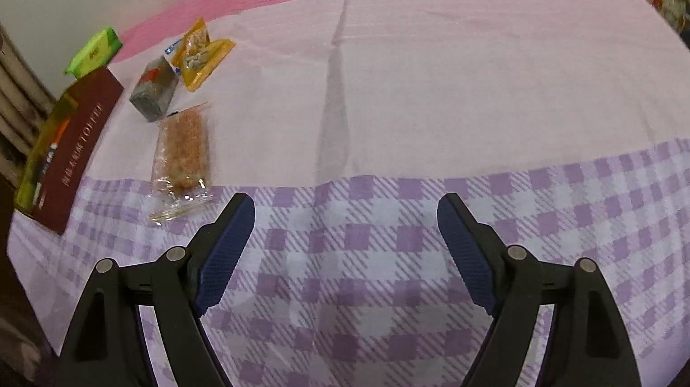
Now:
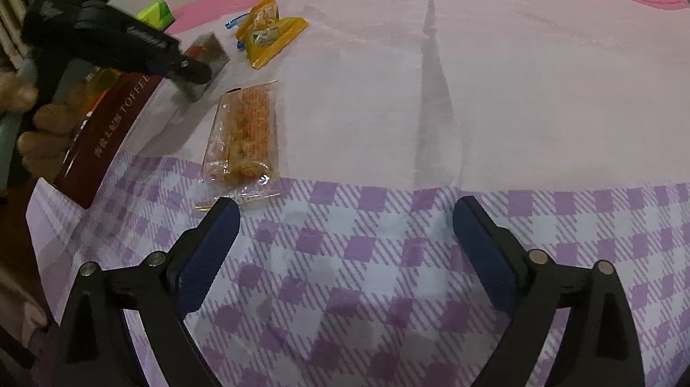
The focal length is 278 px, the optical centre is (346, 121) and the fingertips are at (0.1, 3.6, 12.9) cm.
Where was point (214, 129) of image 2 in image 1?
[157, 150]
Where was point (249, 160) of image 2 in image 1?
[186, 174]
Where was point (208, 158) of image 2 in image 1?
[154, 175]
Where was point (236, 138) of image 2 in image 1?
[175, 155]
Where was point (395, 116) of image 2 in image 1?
[309, 123]
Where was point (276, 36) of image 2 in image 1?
[206, 59]
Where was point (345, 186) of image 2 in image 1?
[262, 189]
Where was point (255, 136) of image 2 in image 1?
[189, 153]
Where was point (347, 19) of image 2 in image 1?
[269, 36]
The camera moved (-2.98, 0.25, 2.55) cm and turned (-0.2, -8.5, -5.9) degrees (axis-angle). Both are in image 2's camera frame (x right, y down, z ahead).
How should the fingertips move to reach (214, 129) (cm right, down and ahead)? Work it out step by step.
In image 1: (157, 150)
Lens distortion: too large to triangulate
Estimated depth ≈ 17.4 cm
Right of the camera ≈ -9.0 cm
Down from the camera ≈ 0.6 cm
From the fingertips = (right, down, depth) - fingertips = (-9.0, 0.6, 17.4) - (0.1, 3.6, 12.9) = (-9.1, -3.0, 4.5) cm
Would closing now pinch that exact spot? no
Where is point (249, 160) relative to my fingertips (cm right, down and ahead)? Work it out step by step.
In image 1: (186, 174)
Lens distortion: too large to triangulate
Estimated depth ≈ 14.8 cm
Right of the camera ≈ -5.4 cm
Down from the camera ≈ 2.2 cm
From the fingertips = (right, down, depth) - fingertips = (-5.4, 2.2, 14.8) - (0.1, 3.6, 12.9) = (-5.5, -1.4, 1.9) cm
Would closing now pinch that exact spot? no
